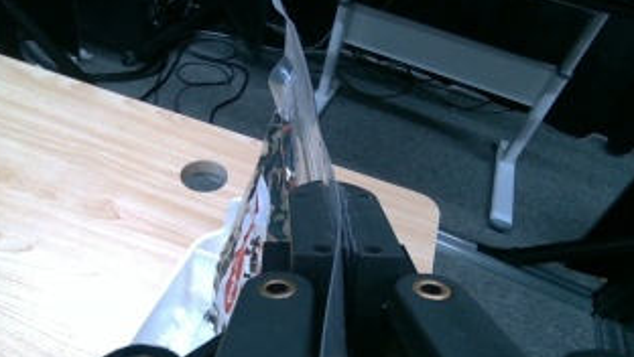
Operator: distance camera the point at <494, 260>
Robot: Around 125.5 centimetres.
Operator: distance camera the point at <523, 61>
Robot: Around 142.2 centimetres.
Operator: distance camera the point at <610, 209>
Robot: Around 107.4 centimetres.
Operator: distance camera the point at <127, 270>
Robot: Around 36.2 centimetres.
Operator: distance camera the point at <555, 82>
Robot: Around 139.4 centimetres.
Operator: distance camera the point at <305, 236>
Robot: Around 8.6 centimetres.
